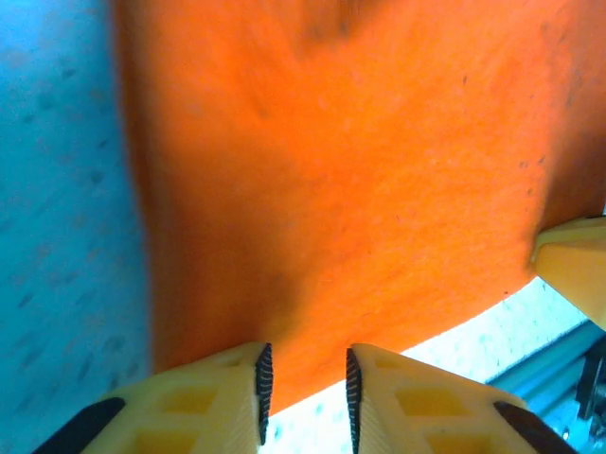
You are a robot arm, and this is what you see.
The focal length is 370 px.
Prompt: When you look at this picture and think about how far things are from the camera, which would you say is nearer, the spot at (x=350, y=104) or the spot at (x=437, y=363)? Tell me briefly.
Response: the spot at (x=350, y=104)

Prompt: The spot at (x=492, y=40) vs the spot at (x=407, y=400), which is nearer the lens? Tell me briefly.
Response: Going with the spot at (x=407, y=400).

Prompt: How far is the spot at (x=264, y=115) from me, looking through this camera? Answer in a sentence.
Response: It's roughly 0.084 metres from the lens.

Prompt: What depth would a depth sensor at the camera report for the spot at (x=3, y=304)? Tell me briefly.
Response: Roughly 0.069 metres from the viewpoint.

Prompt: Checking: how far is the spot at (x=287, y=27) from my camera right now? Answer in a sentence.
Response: I'd say 0.082 metres.

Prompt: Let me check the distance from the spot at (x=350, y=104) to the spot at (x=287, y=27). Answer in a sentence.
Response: My estimate is 0.025 metres.

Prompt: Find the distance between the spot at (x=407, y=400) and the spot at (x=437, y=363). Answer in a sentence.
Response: That's roughly 0.111 metres.

